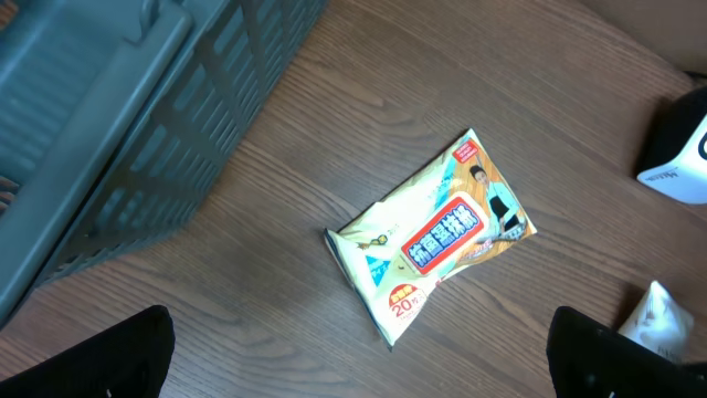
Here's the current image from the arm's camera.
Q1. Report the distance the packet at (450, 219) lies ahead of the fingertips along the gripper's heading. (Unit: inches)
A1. Something like 9.9 inches.

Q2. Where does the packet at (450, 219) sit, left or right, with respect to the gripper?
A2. I'm going with right.

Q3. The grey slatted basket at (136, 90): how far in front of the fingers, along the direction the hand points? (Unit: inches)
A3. 2.6 inches ahead.

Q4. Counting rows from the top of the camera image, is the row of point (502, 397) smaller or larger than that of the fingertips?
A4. The row number is larger for point (502, 397).

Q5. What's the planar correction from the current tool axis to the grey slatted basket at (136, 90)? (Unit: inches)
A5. The move is 3.1 inches to the left and 2.0 inches up.

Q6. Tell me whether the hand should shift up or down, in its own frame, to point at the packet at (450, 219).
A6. In the gripper's frame, pointing straight at the packet at (450, 219) requires the gripper to move down.

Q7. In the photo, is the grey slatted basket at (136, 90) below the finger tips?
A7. No.

